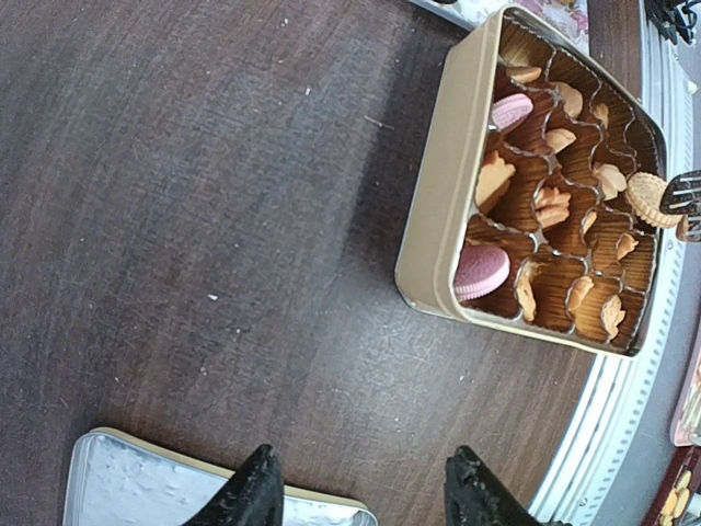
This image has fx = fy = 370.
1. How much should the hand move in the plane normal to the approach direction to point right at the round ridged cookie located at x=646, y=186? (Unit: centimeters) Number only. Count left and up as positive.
[-18.2, 6.2]
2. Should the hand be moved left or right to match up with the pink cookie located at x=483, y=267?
right
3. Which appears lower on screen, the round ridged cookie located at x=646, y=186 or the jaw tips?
the jaw tips
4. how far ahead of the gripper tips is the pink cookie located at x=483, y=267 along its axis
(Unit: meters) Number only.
0.098
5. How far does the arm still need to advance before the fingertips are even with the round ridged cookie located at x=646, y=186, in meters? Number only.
0.129
